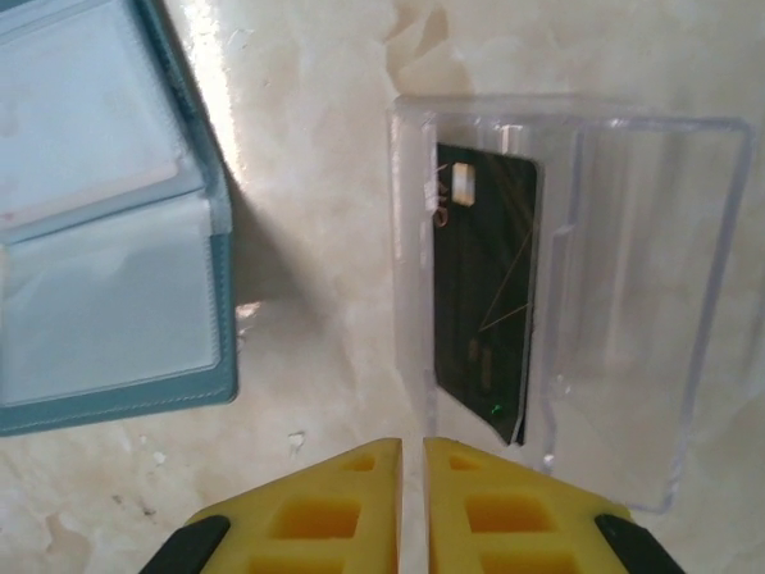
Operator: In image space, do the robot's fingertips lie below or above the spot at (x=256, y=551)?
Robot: above
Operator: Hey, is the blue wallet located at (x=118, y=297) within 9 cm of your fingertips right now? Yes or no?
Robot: no
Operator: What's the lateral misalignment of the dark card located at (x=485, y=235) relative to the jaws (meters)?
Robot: 0.020 right
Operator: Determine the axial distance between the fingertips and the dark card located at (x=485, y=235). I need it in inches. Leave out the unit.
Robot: 2.5
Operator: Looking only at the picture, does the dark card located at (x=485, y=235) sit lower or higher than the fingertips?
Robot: higher
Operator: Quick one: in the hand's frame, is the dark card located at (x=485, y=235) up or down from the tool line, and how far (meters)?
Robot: 0.020 up
